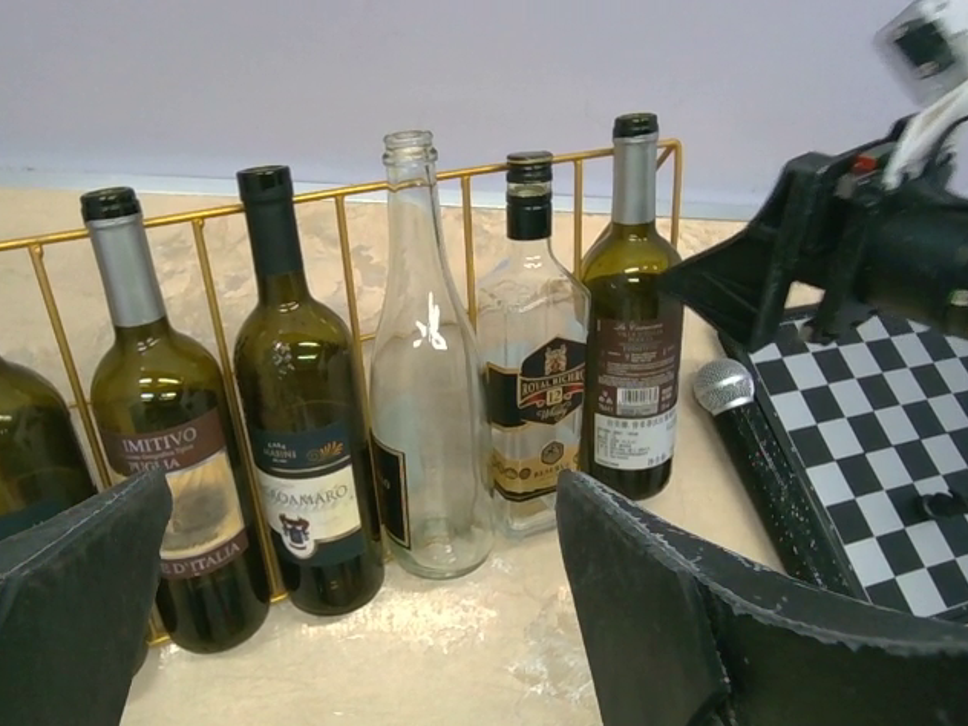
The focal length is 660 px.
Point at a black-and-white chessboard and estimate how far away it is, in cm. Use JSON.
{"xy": [895, 406], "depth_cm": 64.2}
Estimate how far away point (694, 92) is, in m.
0.62
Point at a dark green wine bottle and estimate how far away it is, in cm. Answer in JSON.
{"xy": [160, 402], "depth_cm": 35.2}
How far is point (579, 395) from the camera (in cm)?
46.1
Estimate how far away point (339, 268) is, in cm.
61.9
